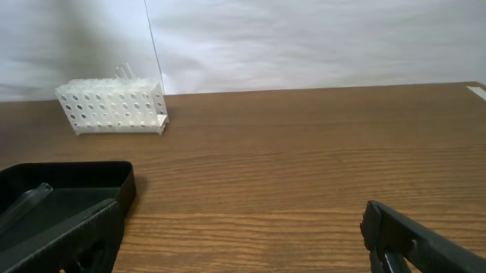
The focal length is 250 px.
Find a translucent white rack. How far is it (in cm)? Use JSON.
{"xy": [110, 105], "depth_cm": 45.1}
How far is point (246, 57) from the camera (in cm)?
58.8
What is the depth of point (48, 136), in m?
0.490
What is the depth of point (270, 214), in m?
0.301
